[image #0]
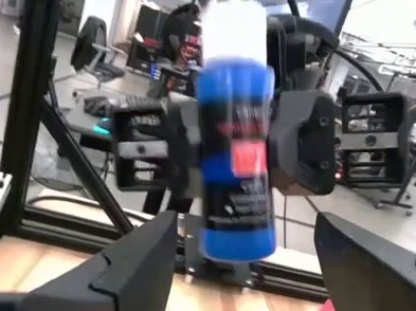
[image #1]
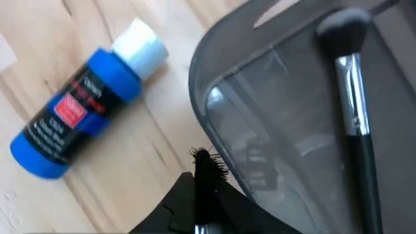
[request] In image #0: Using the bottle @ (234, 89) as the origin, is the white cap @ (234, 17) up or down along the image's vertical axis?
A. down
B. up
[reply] B
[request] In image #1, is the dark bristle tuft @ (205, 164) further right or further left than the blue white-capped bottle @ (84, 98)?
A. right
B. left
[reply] A
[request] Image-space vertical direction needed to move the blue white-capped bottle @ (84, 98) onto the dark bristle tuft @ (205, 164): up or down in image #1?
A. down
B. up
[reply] A
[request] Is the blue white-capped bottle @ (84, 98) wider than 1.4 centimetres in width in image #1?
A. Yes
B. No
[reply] A
